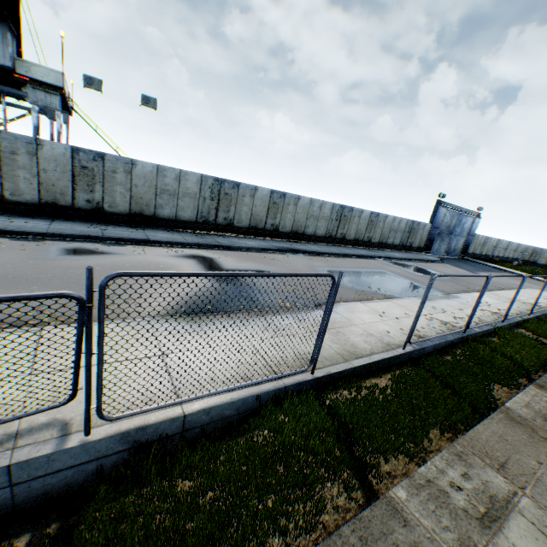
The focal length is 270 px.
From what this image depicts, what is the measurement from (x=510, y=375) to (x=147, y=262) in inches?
475

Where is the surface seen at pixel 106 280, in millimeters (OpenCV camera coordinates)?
(-1776, 77, 2906)

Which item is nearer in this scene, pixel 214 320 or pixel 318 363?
pixel 318 363

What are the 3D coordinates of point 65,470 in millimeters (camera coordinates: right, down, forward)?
(-2522, 2387, 3314)

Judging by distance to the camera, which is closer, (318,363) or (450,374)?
(318,363)

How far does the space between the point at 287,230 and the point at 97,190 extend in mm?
12135

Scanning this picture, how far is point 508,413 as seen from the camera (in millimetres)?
5664

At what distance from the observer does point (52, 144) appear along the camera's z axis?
479 inches

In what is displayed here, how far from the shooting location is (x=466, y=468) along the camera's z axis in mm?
4113

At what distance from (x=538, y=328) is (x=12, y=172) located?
23.7m

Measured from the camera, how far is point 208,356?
5.41 meters

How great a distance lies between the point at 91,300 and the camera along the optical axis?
2.89m

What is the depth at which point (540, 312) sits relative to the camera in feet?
49.8

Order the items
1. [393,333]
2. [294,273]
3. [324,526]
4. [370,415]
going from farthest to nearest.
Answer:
[393,333] > [370,415] > [294,273] > [324,526]

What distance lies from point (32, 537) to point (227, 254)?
11987 mm

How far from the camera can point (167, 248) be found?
1288 centimetres

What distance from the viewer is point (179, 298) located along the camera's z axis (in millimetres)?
8062

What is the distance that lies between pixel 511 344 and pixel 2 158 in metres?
21.1

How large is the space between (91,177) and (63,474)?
1380 centimetres

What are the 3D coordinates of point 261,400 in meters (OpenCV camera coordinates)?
(-0.22, 2.23, 4.81)

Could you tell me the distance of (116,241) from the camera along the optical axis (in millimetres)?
12133

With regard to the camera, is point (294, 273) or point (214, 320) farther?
point (214, 320)

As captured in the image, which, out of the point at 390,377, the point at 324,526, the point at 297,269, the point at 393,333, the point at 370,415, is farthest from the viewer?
the point at 297,269
